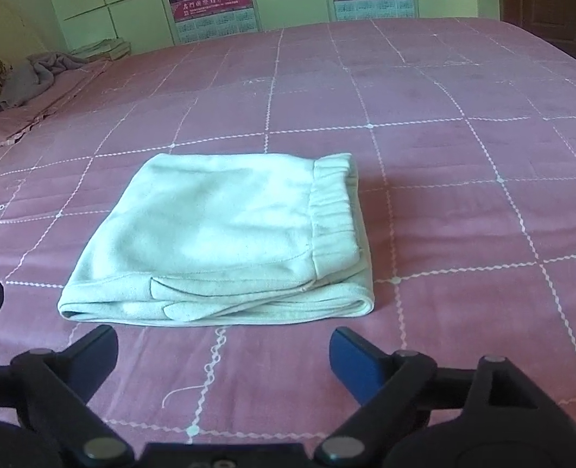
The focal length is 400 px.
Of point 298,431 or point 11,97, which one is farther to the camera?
point 11,97

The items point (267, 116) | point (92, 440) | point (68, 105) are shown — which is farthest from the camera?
point (68, 105)

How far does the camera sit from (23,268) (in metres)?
0.42

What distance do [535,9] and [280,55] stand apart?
1.98 meters

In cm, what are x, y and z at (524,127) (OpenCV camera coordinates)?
(35.6, -15.4, 51.2)

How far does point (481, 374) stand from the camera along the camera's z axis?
8.2cm

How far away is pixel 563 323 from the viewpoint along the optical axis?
276mm

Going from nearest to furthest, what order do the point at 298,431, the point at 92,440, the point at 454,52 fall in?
1. the point at 92,440
2. the point at 298,431
3. the point at 454,52

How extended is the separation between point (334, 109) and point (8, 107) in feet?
3.30

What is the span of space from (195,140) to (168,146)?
0.146 feet

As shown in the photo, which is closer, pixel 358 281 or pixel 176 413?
pixel 176 413

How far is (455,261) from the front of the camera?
0.35 metres

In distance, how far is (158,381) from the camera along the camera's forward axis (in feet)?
0.94

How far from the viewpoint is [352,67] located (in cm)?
78.4

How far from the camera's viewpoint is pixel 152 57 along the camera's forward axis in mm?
1178

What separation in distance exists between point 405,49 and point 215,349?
834 mm

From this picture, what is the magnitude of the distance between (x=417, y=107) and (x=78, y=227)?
0.52 m

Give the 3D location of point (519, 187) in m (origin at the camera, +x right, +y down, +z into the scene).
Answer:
(0.275, -0.054, 0.419)

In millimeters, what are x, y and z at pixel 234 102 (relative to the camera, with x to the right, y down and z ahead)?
(-91, -233, 688)

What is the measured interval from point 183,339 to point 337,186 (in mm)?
186

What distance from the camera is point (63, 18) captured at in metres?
1.55

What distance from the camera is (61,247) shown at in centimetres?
44.5

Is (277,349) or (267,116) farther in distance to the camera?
(267,116)
